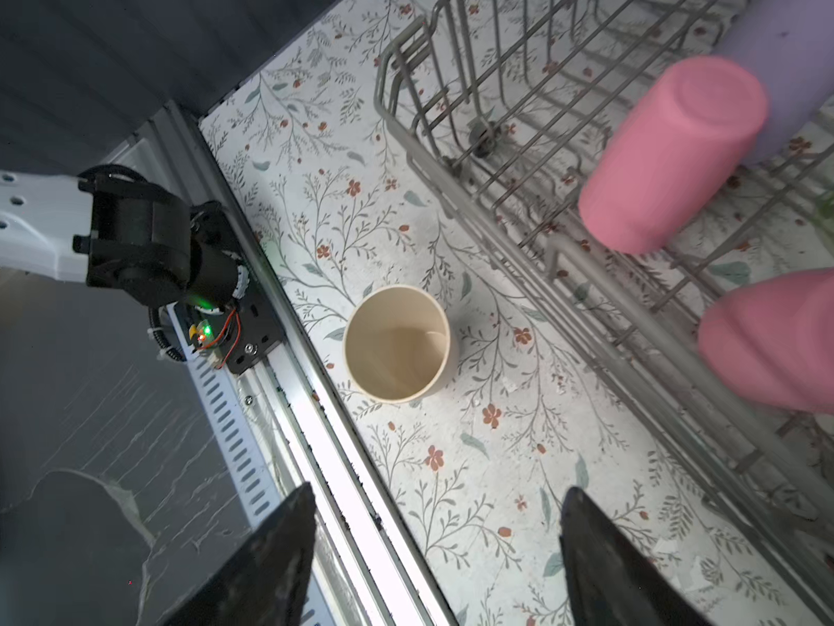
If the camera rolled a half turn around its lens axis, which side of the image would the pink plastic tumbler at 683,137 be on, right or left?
left
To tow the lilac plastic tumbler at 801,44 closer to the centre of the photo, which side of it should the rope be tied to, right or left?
left
